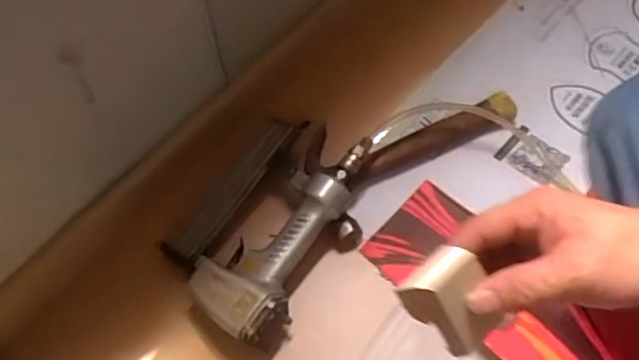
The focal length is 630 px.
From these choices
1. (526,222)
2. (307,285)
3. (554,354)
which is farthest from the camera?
(307,285)

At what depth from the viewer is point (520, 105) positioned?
83.2 centimetres

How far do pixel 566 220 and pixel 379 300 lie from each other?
0.376m

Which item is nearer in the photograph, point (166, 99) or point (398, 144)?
point (166, 99)

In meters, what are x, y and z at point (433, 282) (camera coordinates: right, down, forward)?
(0.067, 0.060, 0.369)

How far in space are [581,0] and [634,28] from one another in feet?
0.281

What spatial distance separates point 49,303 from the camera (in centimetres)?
69.1

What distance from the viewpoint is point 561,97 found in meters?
0.845

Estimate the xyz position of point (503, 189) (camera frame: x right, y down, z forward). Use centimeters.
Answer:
(22.9, 1.2, 78.2)

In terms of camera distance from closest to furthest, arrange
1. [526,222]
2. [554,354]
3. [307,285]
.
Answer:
[526,222] < [554,354] < [307,285]

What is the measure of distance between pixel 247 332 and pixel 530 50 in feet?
1.804

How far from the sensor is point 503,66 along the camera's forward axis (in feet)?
2.795

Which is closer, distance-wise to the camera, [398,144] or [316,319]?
[316,319]

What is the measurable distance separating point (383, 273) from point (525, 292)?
14.75 inches

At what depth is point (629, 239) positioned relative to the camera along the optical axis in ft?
1.176

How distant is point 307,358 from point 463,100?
0.386m

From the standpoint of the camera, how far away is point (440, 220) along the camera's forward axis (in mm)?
769

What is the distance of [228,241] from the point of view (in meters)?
0.758

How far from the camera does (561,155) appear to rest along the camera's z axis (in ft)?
2.631

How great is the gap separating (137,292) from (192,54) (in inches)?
10.88

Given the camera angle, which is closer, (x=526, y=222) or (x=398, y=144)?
(x=526, y=222)

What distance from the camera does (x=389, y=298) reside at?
2.370ft

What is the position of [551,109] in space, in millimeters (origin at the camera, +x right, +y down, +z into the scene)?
(308, -93, 835)
